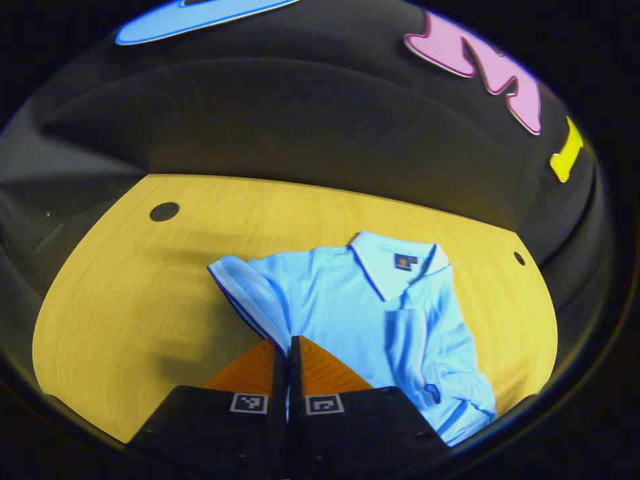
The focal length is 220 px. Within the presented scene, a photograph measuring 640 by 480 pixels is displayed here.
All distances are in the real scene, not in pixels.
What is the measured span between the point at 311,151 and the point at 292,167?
0.166ft

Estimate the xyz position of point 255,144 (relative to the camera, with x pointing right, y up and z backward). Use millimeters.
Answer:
(-100, 180, -306)

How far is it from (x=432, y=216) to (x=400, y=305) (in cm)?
26.1

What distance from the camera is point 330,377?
0.280 ft

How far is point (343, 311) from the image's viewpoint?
0.232 meters

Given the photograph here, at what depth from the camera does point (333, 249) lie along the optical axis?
300 mm

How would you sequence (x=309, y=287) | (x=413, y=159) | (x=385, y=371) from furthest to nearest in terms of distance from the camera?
(x=413, y=159)
(x=309, y=287)
(x=385, y=371)

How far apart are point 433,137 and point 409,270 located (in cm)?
24.6

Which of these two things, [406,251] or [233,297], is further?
[406,251]

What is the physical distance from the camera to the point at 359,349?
19.5 centimetres

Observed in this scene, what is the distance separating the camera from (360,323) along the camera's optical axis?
0.222 m

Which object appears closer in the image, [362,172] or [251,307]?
[251,307]

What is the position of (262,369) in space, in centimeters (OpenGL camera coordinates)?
(-2.7, -7.6, -8.9)

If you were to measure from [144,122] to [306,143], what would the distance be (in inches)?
11.57

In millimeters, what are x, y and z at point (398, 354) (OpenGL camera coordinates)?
(88, -134, -185)

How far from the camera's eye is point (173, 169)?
0.334 metres

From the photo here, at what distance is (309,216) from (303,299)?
16.2cm

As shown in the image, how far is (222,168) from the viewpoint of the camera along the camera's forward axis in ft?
1.142

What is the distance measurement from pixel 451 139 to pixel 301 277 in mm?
347

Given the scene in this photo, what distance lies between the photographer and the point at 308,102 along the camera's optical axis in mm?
242

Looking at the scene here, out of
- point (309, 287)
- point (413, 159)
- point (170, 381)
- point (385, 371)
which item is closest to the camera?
point (170, 381)

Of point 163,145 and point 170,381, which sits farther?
point 163,145

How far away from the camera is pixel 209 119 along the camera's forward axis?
246mm
